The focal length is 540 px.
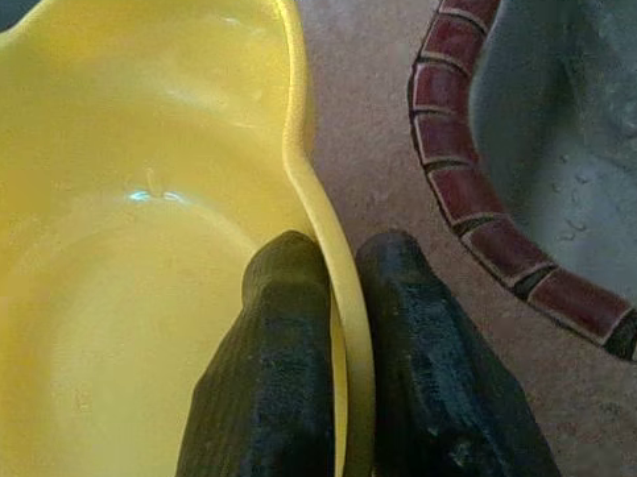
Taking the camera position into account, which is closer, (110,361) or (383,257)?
(383,257)

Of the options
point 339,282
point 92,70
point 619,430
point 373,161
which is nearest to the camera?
point 339,282

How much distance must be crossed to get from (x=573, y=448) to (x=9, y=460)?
13.2 cm

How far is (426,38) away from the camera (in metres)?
0.18

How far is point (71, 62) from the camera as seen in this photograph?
5.06 inches

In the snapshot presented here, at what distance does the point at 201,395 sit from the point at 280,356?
0.01 metres

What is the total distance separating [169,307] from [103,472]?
42mm

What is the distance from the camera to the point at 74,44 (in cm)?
12.5

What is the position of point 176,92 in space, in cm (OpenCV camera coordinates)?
(-3.6, -3.7, 13.2)

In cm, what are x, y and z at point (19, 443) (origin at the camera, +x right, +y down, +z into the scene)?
(-7.7, 5.3, 13.5)

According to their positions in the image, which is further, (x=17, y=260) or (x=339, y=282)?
(x=17, y=260)

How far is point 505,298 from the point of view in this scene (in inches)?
4.91

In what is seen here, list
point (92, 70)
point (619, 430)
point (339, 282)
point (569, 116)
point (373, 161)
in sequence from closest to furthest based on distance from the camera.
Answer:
point (339, 282) → point (619, 430) → point (92, 70) → point (373, 161) → point (569, 116)

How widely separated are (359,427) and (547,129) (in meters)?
0.26

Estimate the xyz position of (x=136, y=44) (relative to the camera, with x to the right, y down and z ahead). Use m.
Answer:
(-0.044, -0.047, 0.126)

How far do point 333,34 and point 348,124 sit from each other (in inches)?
1.94

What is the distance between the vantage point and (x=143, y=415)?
0.418ft

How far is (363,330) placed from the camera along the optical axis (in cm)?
6.9

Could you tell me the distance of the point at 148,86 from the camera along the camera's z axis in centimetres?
13.3

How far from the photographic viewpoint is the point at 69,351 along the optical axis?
140 mm

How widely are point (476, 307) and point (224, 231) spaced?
64mm

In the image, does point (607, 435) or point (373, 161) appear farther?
point (373, 161)

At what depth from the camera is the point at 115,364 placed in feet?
0.44
